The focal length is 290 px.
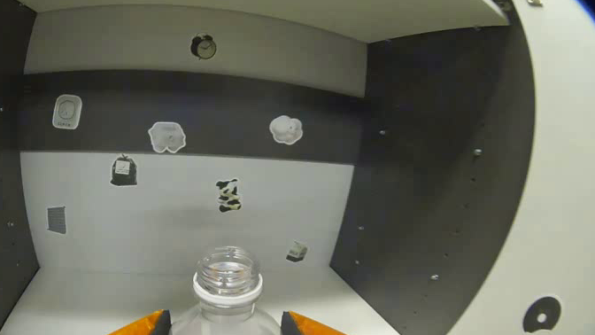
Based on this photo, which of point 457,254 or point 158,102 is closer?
point 457,254

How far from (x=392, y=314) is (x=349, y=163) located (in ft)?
0.835

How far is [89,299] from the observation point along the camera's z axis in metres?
0.248

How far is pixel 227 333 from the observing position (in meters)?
0.098

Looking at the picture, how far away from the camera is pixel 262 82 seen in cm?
34.8

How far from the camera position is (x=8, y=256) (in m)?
0.181

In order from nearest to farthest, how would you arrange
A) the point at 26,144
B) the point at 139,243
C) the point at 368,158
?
1. the point at 26,144
2. the point at 139,243
3. the point at 368,158

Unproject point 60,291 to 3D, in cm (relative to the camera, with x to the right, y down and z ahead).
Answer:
(-30.3, 18.3, 24.0)

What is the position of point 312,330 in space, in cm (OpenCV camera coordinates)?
(1.2, 8.4, 11.1)

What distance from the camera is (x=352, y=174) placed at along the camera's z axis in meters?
0.444

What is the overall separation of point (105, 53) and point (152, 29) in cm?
6.6

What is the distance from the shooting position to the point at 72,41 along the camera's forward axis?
0.230 m

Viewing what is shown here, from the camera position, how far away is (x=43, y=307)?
0.644 feet

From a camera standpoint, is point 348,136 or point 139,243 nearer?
point 139,243

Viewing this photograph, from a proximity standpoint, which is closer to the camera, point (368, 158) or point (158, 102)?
point (158, 102)

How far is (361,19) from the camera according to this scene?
1.037ft

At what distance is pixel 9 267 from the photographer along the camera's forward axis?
0.177 meters

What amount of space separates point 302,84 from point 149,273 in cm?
37.9

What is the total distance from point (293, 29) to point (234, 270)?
35.7 cm

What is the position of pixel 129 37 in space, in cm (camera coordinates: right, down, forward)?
(-18.6, -18.6, 26.3)

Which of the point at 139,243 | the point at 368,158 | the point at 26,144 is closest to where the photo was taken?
the point at 26,144

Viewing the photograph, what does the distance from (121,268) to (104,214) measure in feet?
0.342

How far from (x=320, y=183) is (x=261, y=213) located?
0.101 metres
